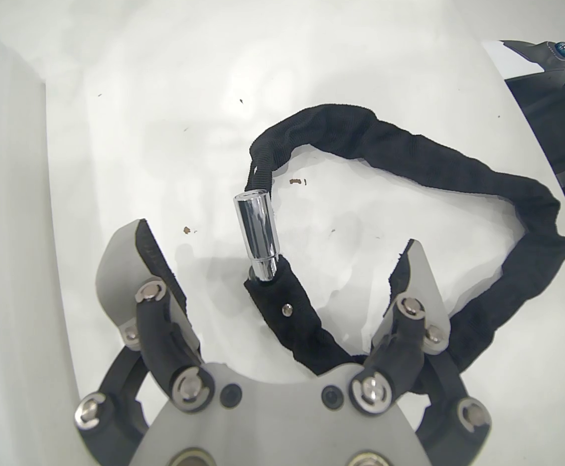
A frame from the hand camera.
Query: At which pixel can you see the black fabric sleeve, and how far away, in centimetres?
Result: 477,180, 15.7cm
